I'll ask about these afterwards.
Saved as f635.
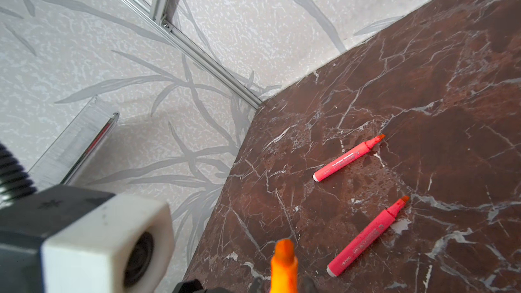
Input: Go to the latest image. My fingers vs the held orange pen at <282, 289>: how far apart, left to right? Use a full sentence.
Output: Centering the tool tip on the held orange pen at <282, 289> calls for a sideways translation of 2 mm right.
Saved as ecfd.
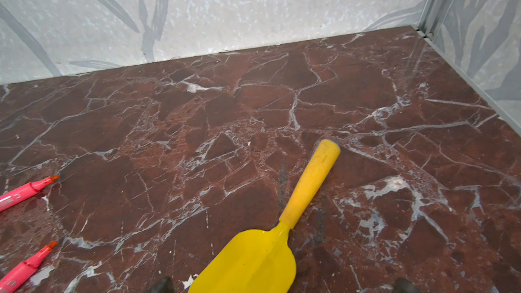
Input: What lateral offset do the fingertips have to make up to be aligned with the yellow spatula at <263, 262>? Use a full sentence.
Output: Lining my fingers up with the yellow spatula at <263, 262> takes a sideways move of 14 mm left.
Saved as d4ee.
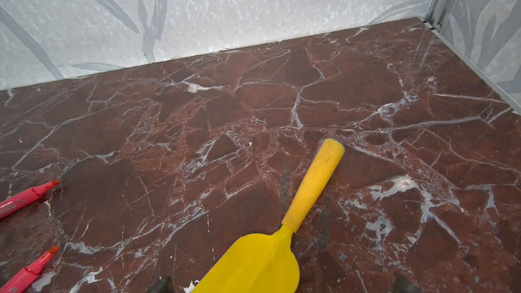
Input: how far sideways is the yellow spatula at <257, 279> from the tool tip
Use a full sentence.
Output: Centering the tool tip on the yellow spatula at <257, 279> calls for a sideways translation of 19 mm left.
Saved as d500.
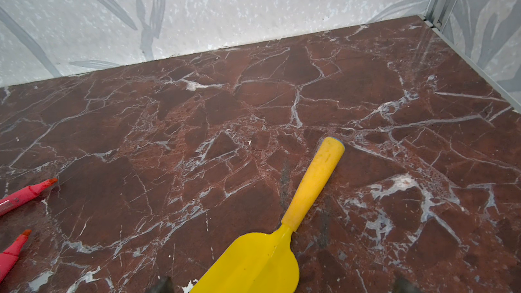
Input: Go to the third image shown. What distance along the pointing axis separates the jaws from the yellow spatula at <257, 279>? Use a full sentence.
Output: Projected onto the approach axis, the distance from the fingertips to the yellow spatula at <257, 279> comes to 67 mm.
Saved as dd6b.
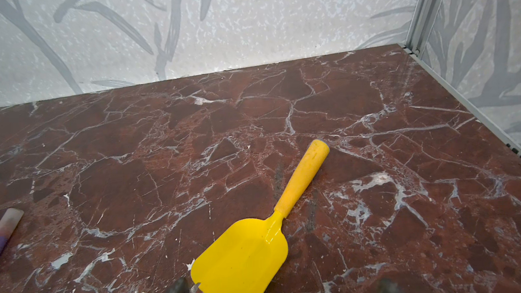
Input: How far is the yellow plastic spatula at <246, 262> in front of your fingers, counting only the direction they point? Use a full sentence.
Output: The gripper's remaining advance to be level with the yellow plastic spatula at <246, 262> is 90 mm.
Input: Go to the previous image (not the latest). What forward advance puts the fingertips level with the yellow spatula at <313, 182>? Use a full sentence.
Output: Projected onto the approach axis, the distance from the fingertips to the yellow spatula at <313, 182> comes to 126 mm.
